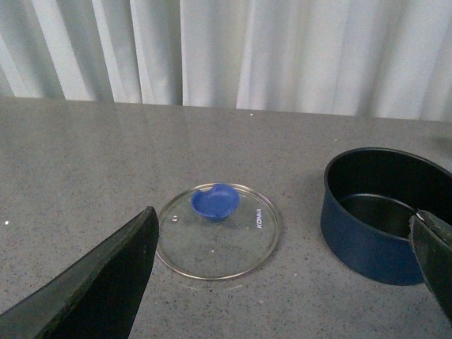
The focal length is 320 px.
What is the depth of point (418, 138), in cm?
63.7
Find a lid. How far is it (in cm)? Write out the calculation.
Position in the image: (204, 244)
Edges: (218, 184), (218, 279)
Apparent size = 279 − 184 = 95 px
Real size ≈ 11.7 cm
Distance = focal length × real size ÷ apparent size = 320 × 11.7 ÷ 95 = 39.4 cm
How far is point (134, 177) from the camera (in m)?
0.516
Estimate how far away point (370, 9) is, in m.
0.590
